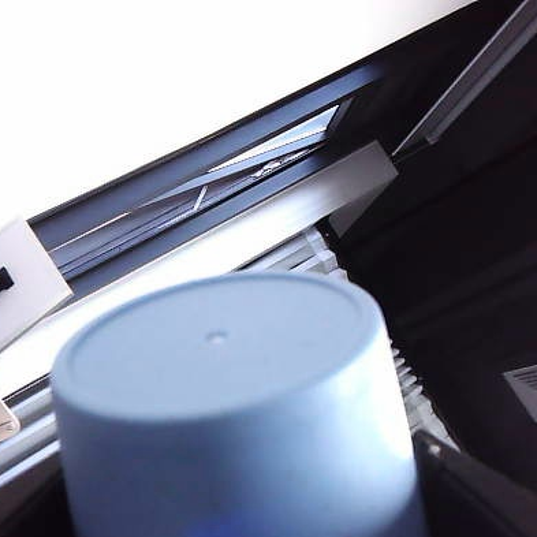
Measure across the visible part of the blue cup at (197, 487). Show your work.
Actual size ≈ 6.0 cm
Edge pixels: (72, 510), (413, 449)
Size in the image = sqrt((413 - 72)^2 + (510 - 449)^2) = 346 px
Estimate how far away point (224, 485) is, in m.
0.090
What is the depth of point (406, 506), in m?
0.105
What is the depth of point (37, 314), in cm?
107.7
